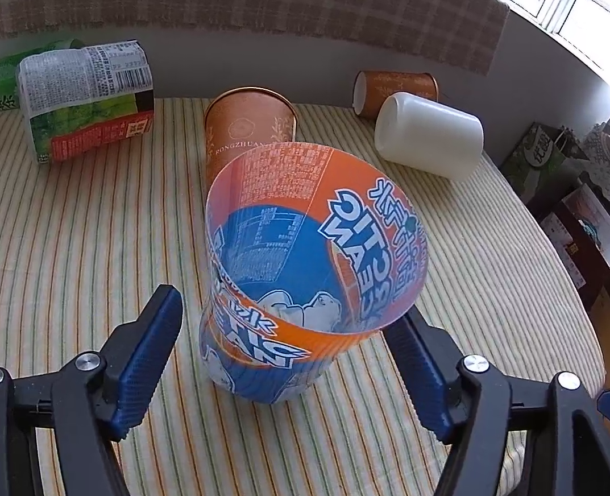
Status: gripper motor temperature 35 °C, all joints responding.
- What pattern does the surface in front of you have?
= Thin coloured stripes
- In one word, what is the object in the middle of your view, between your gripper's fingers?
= Cup
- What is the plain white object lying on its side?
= A white cup
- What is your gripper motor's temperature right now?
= 35 °C
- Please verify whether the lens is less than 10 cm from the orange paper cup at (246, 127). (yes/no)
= no
